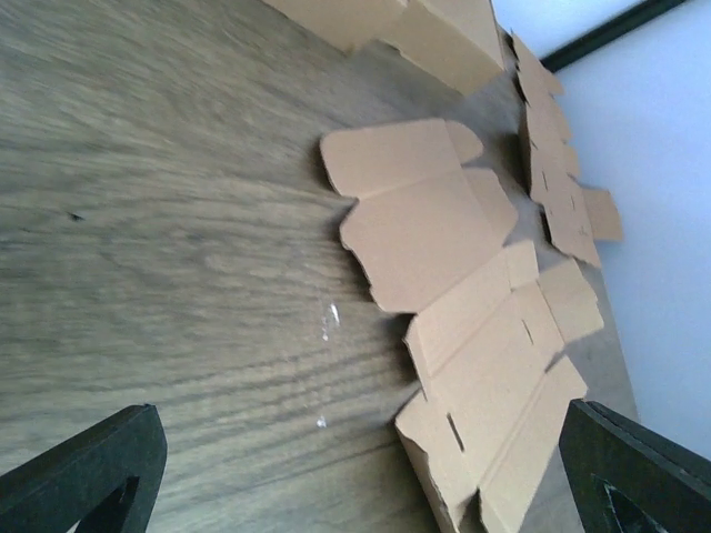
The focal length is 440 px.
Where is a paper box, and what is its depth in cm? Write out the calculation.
Position in the image: (430, 222)
Endpoints: (425, 120), (534, 493)
Size in the image = √((534 − 425)² + (493 − 120)²) = 389 px
Real size ≈ 34.6 cm
Distance = focal length × real size / size in the image = 440 × 34.6 / 389 = 39.1 cm
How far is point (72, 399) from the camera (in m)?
0.16
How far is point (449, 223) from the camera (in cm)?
39.2
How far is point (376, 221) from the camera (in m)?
0.32
